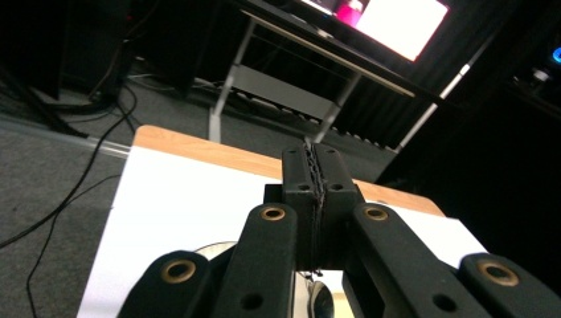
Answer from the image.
Tell me: point (490, 82) or point (417, 114), which is nearer the camera? -> It looks like point (490, 82) is nearer.
Guess how far point (107, 210) is from the lens. -> Estimated at 1.06 m.
Could you check if point (360, 104) is closer to the camera than 4 m? (yes/no) -> Yes
Quick one: depth of point (77, 135)? -> It's about 1.24 m away.
Depth of point (197, 115) minus depth of point (150, 37)? -> Depth difference is 0.24 m.
